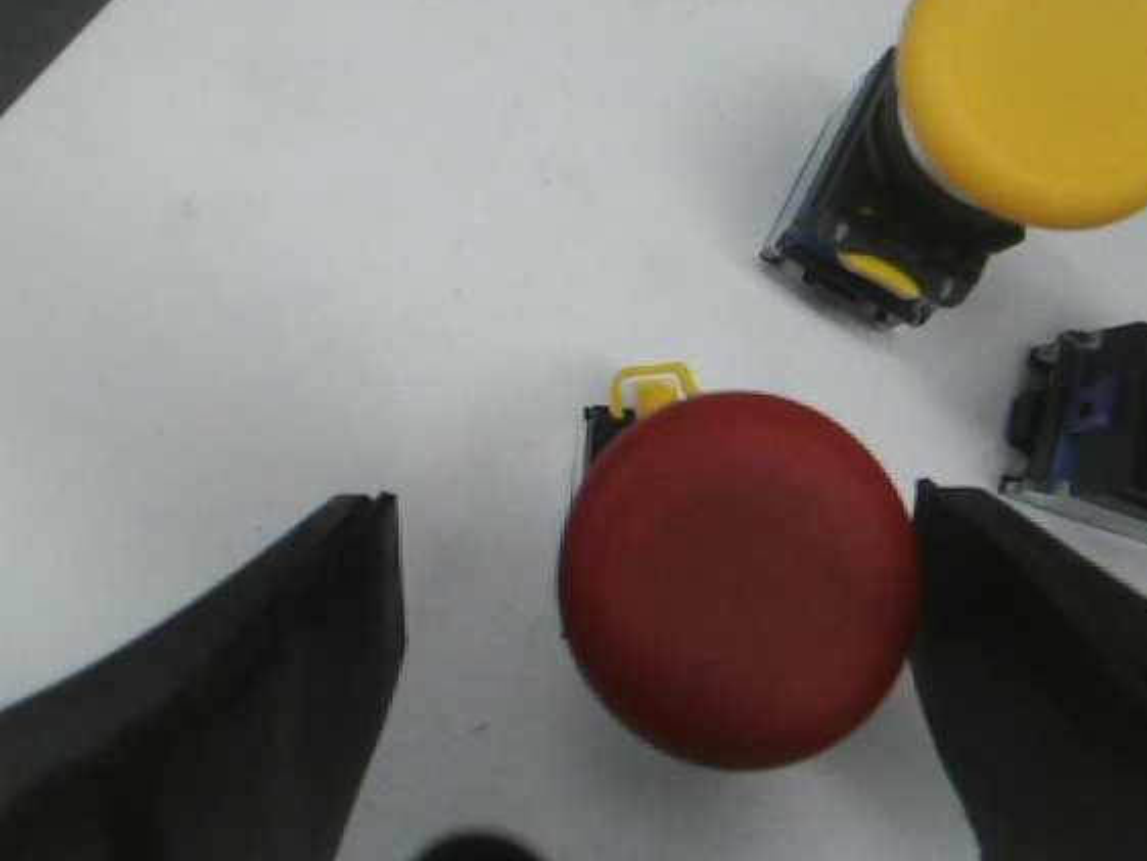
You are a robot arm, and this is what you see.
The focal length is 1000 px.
Width of the red button at <739, 565> greater than 80 millimeters? Yes or no?
no

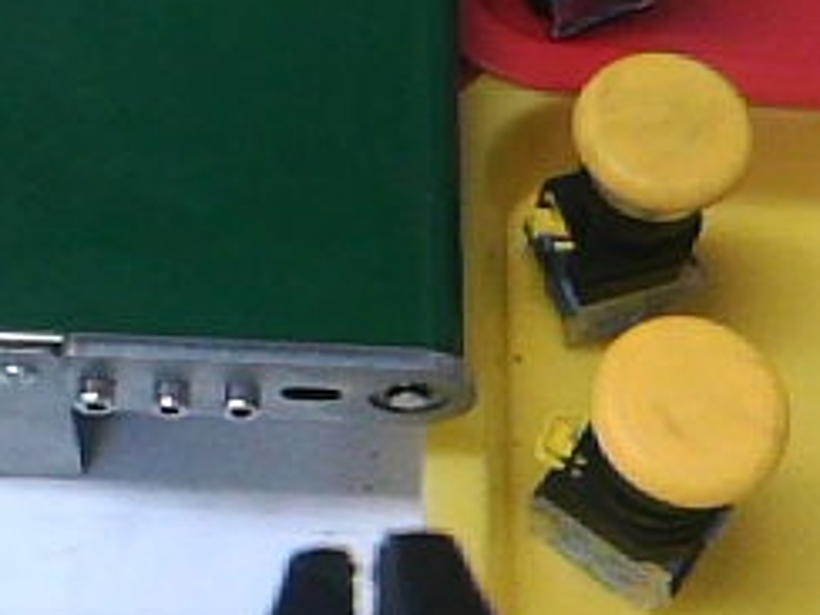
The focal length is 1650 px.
Width of the yellow button at <690, 411> greater than 20 millimeters? Yes or no?
yes

